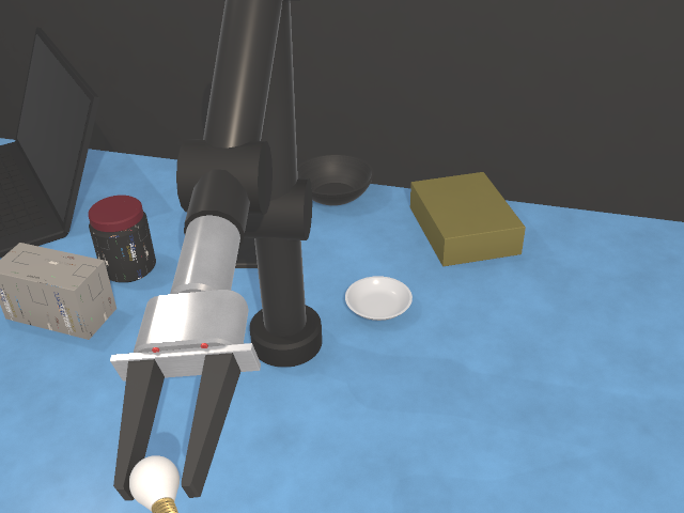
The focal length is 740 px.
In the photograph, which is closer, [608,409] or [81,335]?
[608,409]

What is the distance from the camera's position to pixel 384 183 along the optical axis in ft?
4.503

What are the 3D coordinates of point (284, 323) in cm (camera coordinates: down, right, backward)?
(7.4, -6.3, -82.0)

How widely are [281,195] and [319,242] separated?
31.4cm

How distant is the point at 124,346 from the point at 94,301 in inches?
2.58

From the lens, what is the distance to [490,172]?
1.301 meters

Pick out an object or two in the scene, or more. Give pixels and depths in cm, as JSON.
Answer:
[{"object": "jar", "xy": [122, 237], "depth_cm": 92.4}, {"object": "box", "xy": [53, 290], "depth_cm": 84.9}, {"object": "bowl", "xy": [378, 297], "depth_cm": 93.1}]

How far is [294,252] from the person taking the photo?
2.532ft

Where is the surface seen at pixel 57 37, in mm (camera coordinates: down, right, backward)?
(-412, -537, -1381)

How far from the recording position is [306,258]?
1007 millimetres

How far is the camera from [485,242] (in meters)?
0.976

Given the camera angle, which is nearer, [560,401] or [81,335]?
[560,401]

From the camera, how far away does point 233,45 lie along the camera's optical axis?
615mm

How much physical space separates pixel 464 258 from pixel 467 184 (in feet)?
0.434

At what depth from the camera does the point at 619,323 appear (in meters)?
0.892

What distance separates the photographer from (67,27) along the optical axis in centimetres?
136.1

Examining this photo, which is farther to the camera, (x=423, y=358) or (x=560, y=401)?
(x=423, y=358)

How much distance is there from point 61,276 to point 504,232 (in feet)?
1.820
